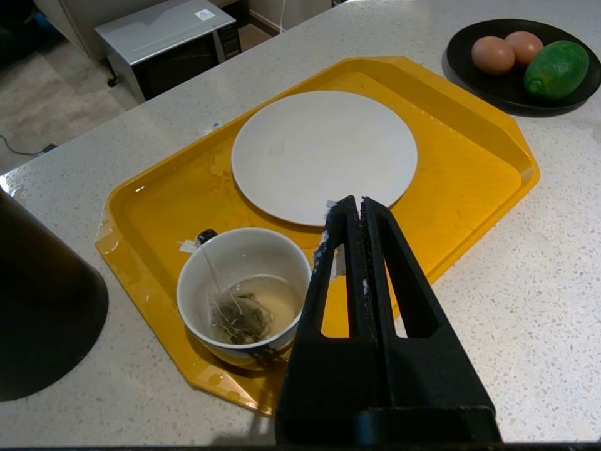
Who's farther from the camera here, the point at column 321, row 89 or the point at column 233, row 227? point at column 321, row 89
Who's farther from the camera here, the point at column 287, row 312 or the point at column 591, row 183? point at column 591, row 183
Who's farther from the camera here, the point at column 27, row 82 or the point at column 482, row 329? point at column 27, row 82
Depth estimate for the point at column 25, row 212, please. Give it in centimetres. 30.4
